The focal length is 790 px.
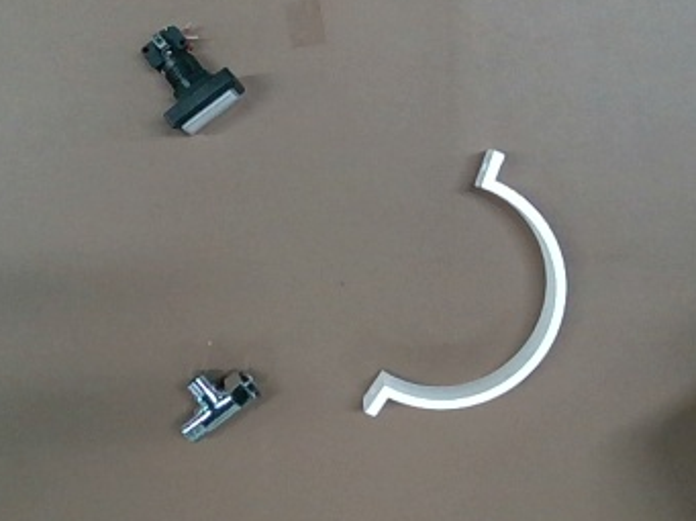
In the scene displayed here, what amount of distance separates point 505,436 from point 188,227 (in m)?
0.26

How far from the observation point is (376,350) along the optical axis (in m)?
0.54

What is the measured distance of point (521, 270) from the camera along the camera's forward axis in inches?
21.24

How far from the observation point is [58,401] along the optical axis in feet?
1.78

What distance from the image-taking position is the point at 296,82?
0.52 m

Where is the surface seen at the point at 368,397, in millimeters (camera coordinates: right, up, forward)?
(14, -93, 540)

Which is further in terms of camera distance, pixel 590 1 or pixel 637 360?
pixel 637 360

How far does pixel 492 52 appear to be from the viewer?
51.6 cm

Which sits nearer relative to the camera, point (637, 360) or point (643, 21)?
point (643, 21)

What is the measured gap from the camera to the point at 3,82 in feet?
1.67

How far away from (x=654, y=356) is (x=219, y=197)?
31.7 centimetres

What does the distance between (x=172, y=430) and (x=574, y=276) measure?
0.970 feet

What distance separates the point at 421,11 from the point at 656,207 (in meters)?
0.20

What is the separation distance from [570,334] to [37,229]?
14.49 inches

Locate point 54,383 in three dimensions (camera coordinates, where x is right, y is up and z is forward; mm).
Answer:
(-204, -85, 540)

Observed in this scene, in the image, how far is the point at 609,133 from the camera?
0.53 metres

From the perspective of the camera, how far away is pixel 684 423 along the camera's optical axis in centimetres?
56.1

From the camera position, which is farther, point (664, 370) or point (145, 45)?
point (664, 370)

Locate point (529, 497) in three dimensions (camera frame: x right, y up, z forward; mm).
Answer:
(128, -168, 565)

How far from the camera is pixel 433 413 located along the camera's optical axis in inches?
21.76

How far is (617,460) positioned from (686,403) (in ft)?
0.20
